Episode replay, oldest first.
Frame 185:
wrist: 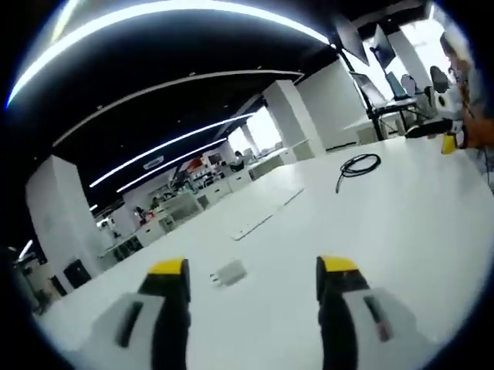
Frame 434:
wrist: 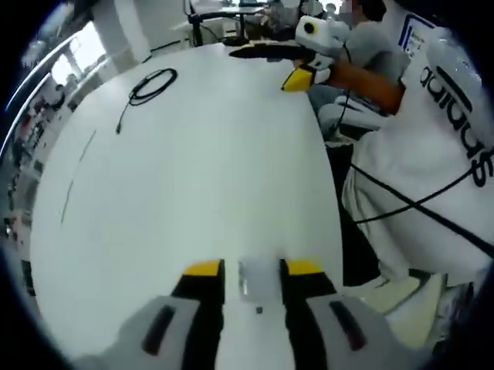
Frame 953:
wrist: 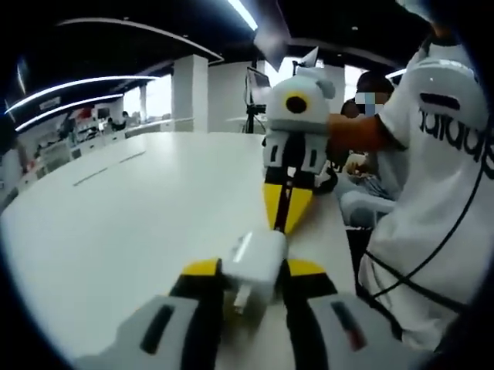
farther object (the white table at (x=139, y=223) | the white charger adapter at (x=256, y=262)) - The white table.
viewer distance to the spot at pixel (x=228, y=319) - 0.08 m.
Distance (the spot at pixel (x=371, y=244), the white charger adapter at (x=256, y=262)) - 0.33 m.
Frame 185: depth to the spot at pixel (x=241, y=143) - 5.64 m.
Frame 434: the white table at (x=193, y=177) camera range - 0.21 m.
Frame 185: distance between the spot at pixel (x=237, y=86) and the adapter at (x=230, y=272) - 4.35 m.
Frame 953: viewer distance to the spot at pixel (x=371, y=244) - 0.27 m.
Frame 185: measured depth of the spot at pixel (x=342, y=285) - 0.06 m.
